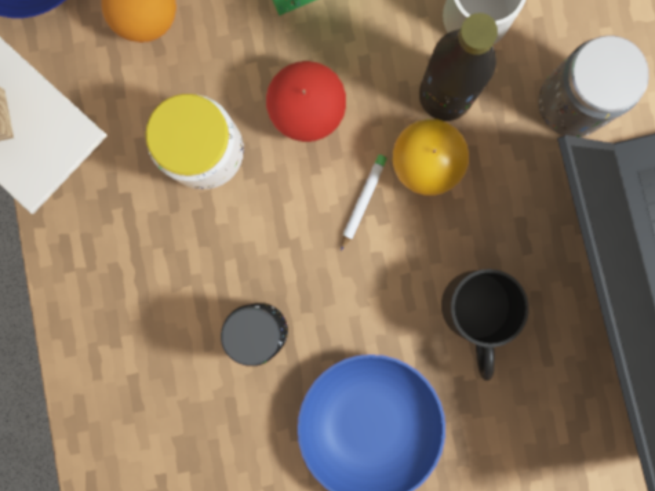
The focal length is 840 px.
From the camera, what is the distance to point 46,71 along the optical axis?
3.026 feet

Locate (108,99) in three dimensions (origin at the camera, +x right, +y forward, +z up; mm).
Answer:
(-237, 919, 158)

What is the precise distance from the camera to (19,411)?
1.77 m

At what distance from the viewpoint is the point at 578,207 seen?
714 mm

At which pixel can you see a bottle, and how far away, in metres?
(459, 68), 0.739 metres

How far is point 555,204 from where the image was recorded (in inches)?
35.55

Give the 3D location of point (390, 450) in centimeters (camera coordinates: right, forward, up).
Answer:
(6.7, 89.2, -21.5)

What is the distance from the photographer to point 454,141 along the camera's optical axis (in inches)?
33.14

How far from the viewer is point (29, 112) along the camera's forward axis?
80.0cm

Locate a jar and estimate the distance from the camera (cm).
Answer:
(593,86), 77.5 cm

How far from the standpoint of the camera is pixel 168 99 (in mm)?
814

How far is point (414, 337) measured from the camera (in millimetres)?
900
